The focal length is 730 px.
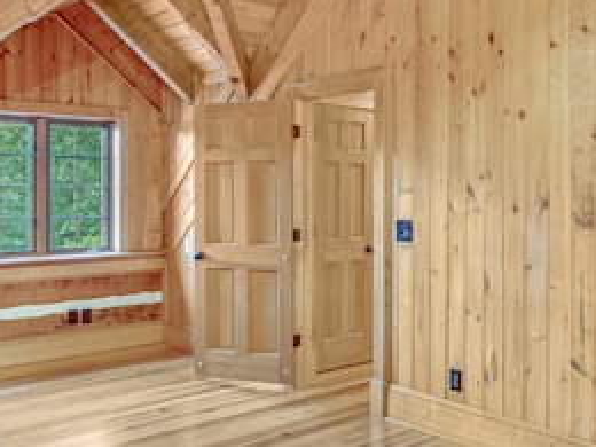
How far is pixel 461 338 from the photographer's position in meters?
4.02

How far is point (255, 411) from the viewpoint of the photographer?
4774 millimetres

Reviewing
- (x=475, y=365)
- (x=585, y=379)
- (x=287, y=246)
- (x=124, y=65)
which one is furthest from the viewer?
(x=124, y=65)

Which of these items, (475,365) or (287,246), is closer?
(475,365)

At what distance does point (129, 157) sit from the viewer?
262 inches

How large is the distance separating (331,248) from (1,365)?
274cm

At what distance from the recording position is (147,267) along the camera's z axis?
266 inches

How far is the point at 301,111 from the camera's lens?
5.18 metres

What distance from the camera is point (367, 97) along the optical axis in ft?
17.8

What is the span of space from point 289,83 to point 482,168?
5.97ft

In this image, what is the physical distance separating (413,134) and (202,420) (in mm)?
2173

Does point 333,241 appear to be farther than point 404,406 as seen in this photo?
Yes

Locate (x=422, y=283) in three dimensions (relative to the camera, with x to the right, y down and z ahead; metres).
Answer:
(0.75, 0.35, 4.27)

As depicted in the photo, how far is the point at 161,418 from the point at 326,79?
7.86 feet

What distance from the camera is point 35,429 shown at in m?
4.53

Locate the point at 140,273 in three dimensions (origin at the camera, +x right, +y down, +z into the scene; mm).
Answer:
(-1359, 442, 6738)

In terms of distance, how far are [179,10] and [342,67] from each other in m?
1.26

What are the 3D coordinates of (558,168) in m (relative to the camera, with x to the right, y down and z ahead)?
(1.28, -0.27, 3.45)

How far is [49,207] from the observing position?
641 centimetres

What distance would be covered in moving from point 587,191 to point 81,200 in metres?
4.62

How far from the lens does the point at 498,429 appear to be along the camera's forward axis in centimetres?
378

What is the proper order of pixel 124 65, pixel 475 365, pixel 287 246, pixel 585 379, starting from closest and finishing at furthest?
pixel 585 379, pixel 475 365, pixel 287 246, pixel 124 65
